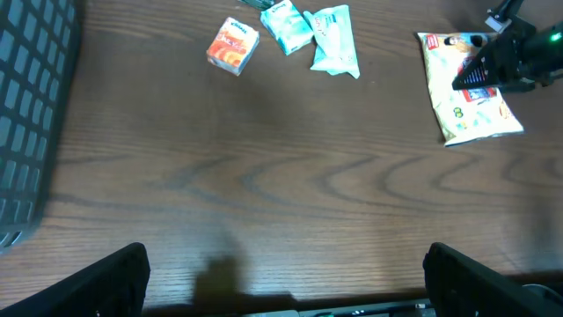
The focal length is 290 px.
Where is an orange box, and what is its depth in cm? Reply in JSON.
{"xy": [237, 39], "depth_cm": 42.1}
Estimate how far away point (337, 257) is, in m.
0.409
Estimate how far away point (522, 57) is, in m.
0.393
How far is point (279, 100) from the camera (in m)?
0.442
